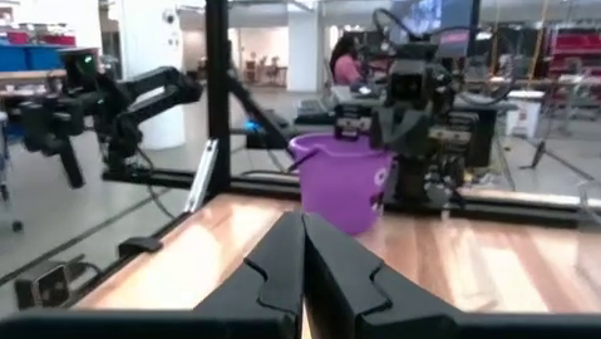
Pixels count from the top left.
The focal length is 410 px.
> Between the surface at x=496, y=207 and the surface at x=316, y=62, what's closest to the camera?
The surface at x=496, y=207 is the nearer one.
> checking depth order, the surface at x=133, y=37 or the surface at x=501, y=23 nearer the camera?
It looks like the surface at x=133, y=37 is nearer.
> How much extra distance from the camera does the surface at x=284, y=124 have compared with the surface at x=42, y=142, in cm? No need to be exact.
My estimate is 48 cm.
